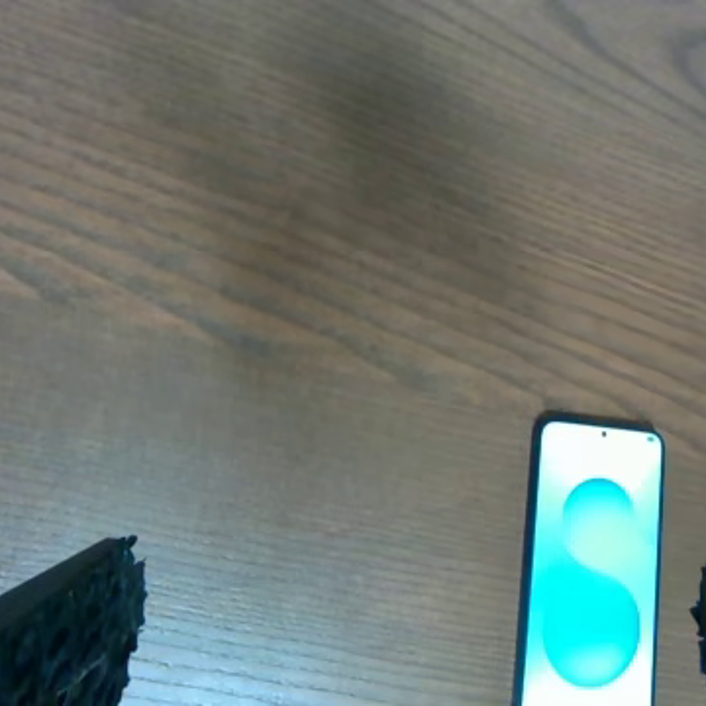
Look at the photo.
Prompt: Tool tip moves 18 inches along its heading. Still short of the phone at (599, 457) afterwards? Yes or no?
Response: no

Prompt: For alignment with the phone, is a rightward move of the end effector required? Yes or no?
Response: yes

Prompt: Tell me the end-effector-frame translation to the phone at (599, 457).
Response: 3.5 inches to the right, 4.8 inches down, 8.0 inches forward

